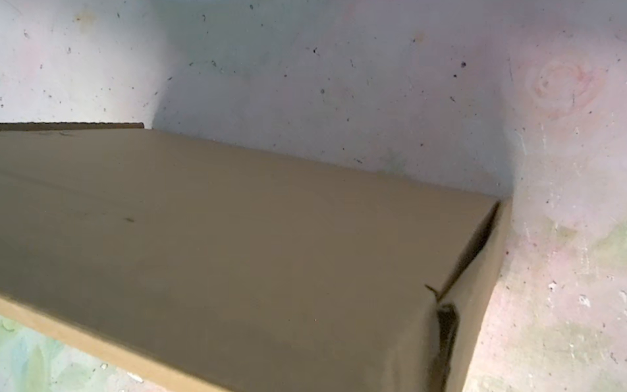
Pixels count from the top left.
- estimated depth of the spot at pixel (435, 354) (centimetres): 11.4
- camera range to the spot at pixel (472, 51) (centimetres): 25.5
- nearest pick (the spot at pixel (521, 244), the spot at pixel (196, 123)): spot at pixel (521, 244)
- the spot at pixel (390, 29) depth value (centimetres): 28.0
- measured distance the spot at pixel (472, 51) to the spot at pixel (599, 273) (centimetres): 14.0
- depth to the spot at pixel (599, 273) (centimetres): 22.5
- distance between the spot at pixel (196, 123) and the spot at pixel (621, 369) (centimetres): 32.1
